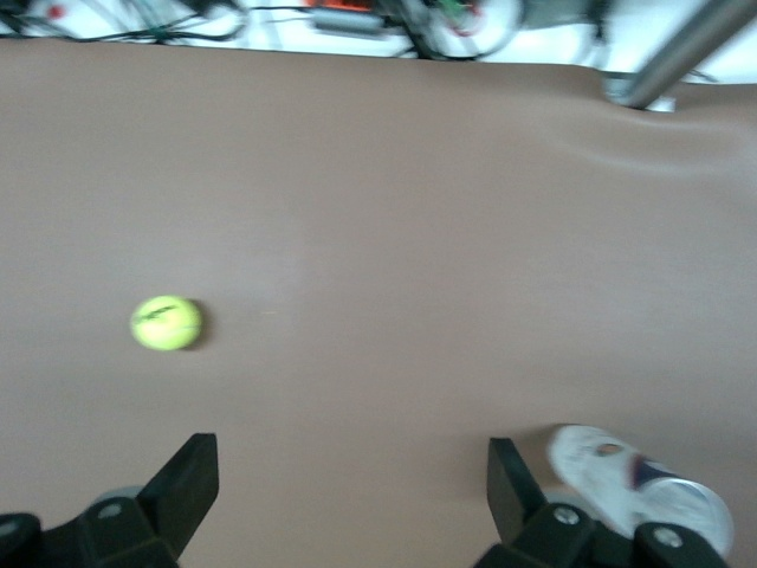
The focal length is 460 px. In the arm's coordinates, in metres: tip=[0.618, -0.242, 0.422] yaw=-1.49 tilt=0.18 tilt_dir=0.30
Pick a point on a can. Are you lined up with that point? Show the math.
Can: pixel (639, 486)
Spot straight below the gripper: (389, 368)
Offset right in the image: about 0.225 m
Offset up in the image: about -0.094 m
Image right, in the arm's axes = (cos(yaw), sin(yaw)) = (cos(-1.49), sin(-1.49)) = (0.081, -0.997)
Image up, in the arm's axes = (-sin(yaw), cos(yaw)) = (0.997, 0.081)
Move = offset right * image right + offset up * image up = 0.225 * (0.081, -0.997) + (-0.094) * (0.997, 0.081) = (-0.075, -0.232) m
Goal = tip + move = (0.618, -0.242) + (-0.075, -0.232) = (0.543, -0.474) m
Distance to move = sqrt((-0.075)^2 + (-0.232)^2) = 0.244 m
Lined up (within 0.02 m)? 0.244 >= 0.02, so no
